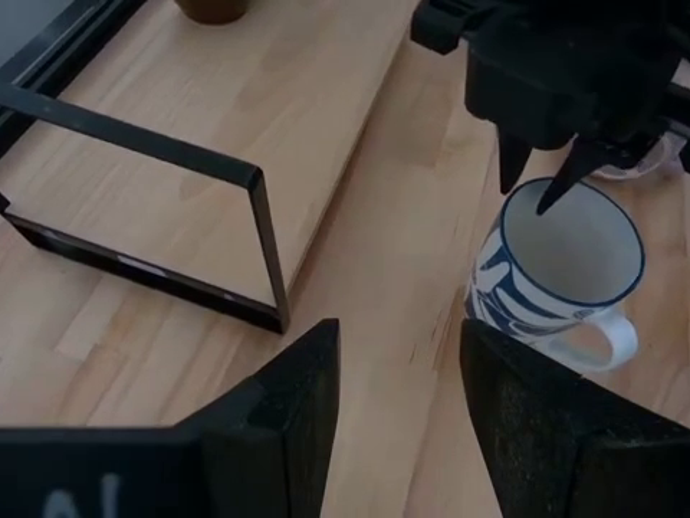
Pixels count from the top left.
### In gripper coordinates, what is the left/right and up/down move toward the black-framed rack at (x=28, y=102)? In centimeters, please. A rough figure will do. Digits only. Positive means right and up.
-14, 5

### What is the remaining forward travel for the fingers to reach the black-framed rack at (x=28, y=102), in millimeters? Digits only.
93

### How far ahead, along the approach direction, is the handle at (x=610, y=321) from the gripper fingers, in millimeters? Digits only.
130

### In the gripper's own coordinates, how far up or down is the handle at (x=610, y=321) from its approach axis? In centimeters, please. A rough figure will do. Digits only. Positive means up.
-6

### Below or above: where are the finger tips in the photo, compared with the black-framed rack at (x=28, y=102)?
Below

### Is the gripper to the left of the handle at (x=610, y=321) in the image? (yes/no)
Yes

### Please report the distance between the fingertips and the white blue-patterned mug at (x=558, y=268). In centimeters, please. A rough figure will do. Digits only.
18

